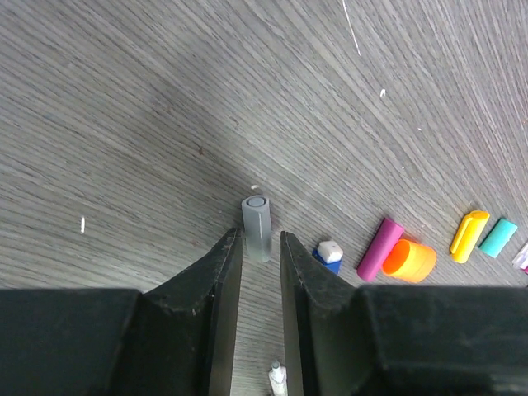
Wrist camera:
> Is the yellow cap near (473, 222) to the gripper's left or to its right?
Right for the yellow cap near (473, 222).
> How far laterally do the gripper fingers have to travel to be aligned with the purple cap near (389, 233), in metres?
Maybe 0.075 metres to the right.
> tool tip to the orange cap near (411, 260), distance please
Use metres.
I'd put it at 0.109 metres.
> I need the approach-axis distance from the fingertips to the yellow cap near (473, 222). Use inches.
Looks like 1.9 inches.
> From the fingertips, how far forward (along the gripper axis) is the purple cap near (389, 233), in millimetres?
23 millimetres ahead.
